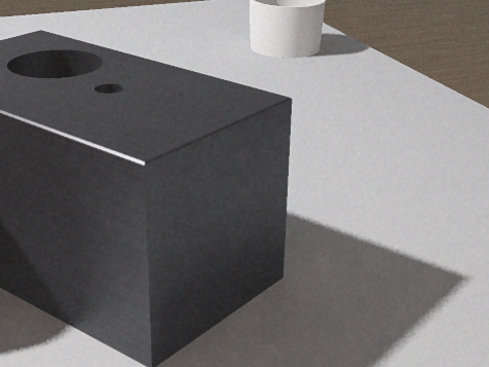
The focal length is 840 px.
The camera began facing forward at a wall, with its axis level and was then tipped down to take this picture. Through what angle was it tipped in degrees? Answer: 25 deg.
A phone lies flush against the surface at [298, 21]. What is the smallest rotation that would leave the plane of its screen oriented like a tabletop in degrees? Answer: 87 deg.
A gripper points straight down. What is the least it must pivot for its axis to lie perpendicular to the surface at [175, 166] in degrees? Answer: 90 deg.
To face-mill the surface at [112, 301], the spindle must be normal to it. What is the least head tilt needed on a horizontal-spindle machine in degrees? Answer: 0 deg.
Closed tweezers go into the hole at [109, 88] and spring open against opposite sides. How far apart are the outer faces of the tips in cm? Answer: 0.8cm.
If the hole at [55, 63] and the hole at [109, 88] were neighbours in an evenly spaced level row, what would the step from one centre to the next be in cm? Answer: 2.9cm.
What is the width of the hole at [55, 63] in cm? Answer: 2.9cm.
